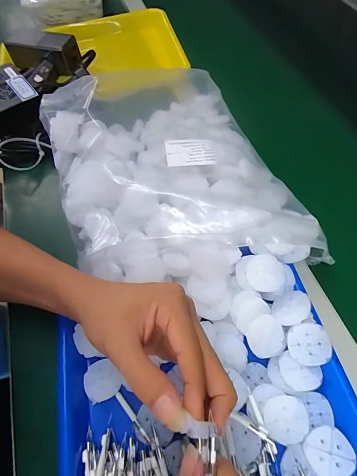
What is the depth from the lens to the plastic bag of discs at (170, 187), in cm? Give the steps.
Edge pixels: (44, 96), (333, 262)
Real span parallel to the image plane ≈ 40.9 cm
Apparent span = √((333 - 44)² + (262 - 96)²) = 333 px
Focal length ≈ 310 px
Depth = focal length · real span / apparent span = 310 · 40.9 / 333 = 38.1 cm
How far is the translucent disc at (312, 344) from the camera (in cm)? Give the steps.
Edge pixels: (287, 346), (331, 346)
Real span parallel to the image plane ≈ 3.9 cm
Apparent span = 331 - 287 = 44 px
Depth = focal length · real span / apparent span = 310 · 3.9 / 44 = 27.5 cm
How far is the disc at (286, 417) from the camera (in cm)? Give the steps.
Edge pixels: (286, 394), (286, 445)
Real span parallel to the image plane ≈ 4.3 cm
Apparent span = 445 - 394 = 51 px
Depth = focal length · real span / apparent span = 310 · 4.3 / 51 = 26.1 cm
